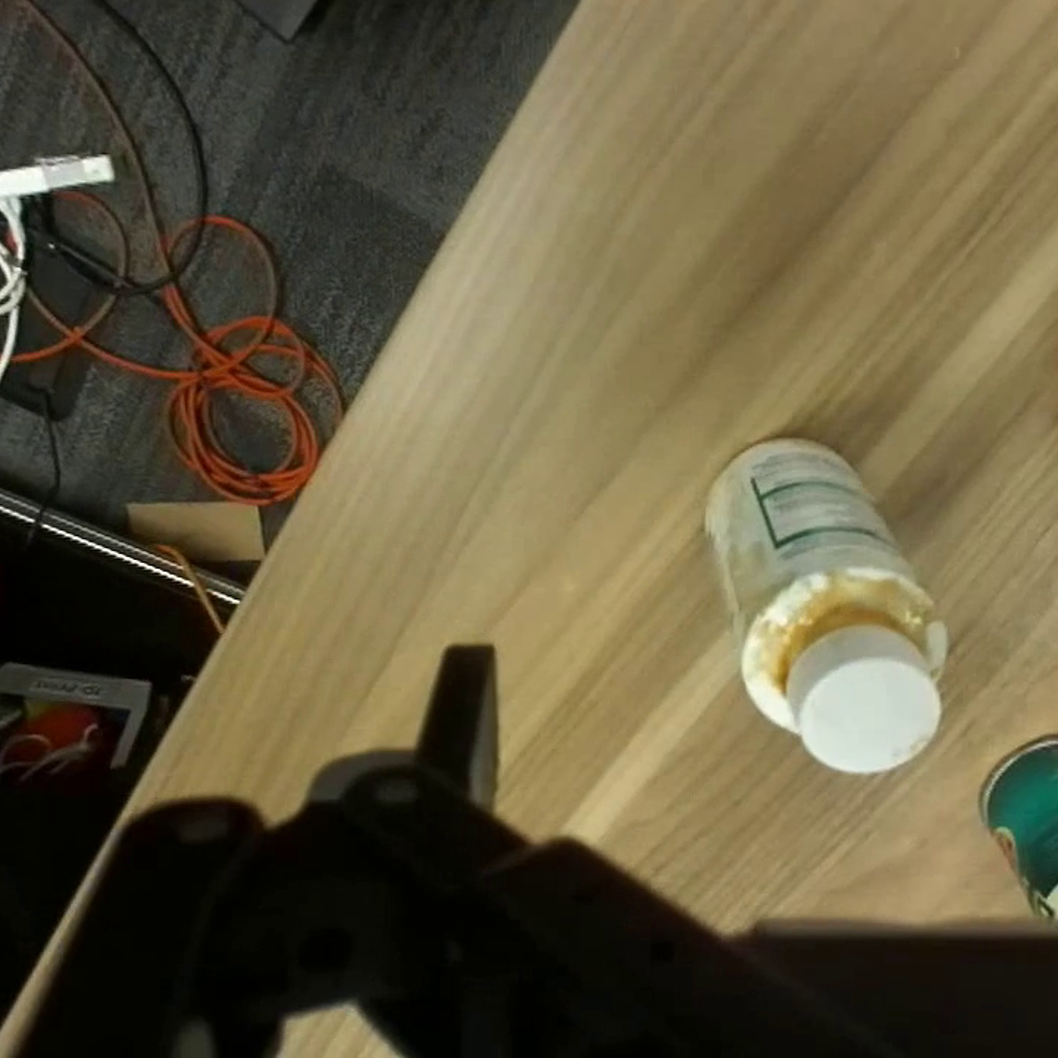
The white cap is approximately 1.0 inches in width.
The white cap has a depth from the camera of 7.8 inches.
